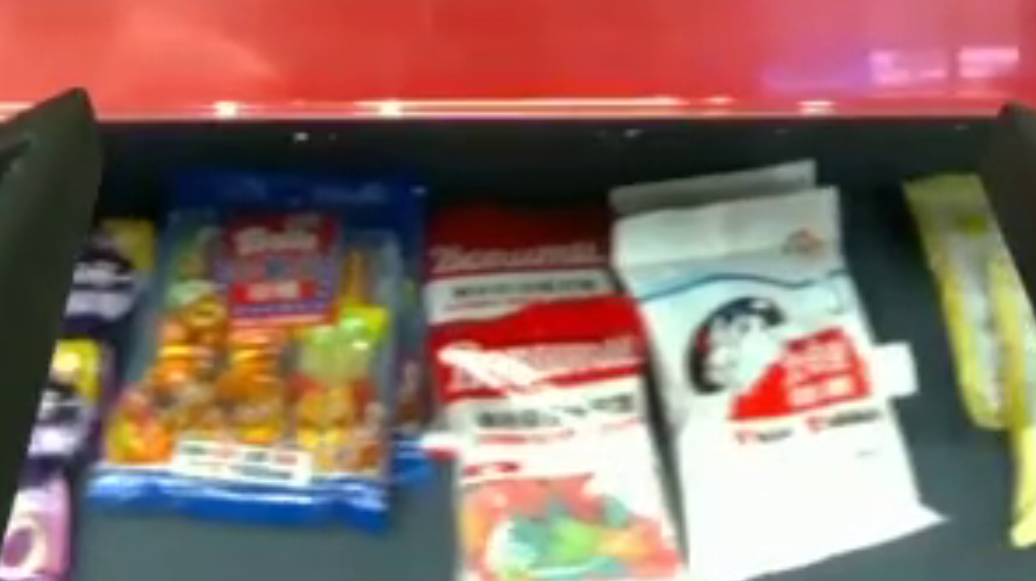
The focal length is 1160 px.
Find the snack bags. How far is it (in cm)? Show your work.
Position in the image: (505, 400)
Edges: (458, 465), (653, 446)
Size in pixels = sqrt((653 - 458)^2 + (465 - 446)^2) = 196 px
Physical size ≈ 10.6 cm
Depth = focal length * physical size / size in pixels = 1160 * 10.6 / 196 = 62.7 cm
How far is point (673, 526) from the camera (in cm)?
62.2
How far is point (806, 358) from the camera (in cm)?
64.9
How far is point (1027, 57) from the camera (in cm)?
29.8
